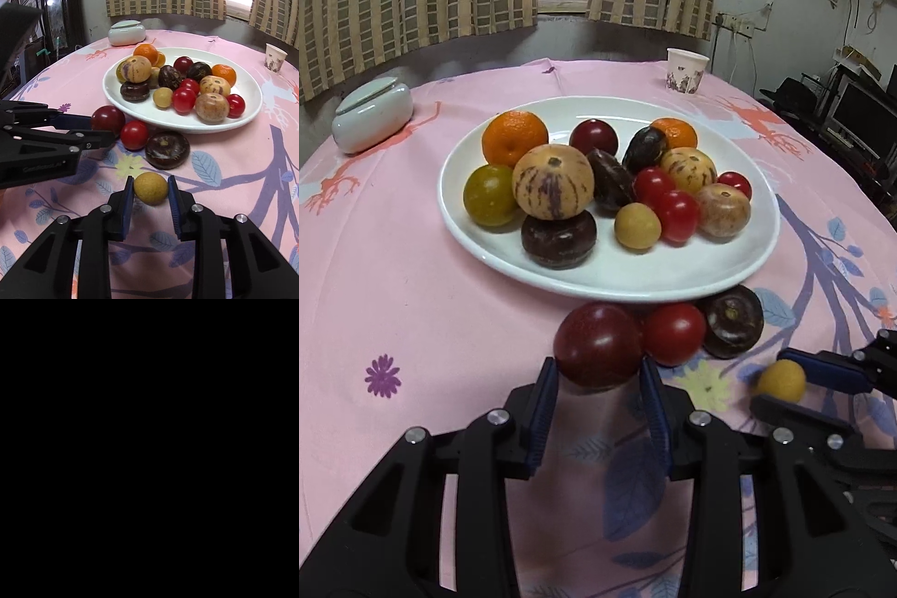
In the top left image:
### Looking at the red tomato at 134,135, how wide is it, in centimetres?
3

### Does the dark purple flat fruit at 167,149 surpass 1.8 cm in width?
yes

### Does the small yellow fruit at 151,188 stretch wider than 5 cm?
no

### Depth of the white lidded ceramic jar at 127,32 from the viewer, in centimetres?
39

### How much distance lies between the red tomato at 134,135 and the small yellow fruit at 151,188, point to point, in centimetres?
6

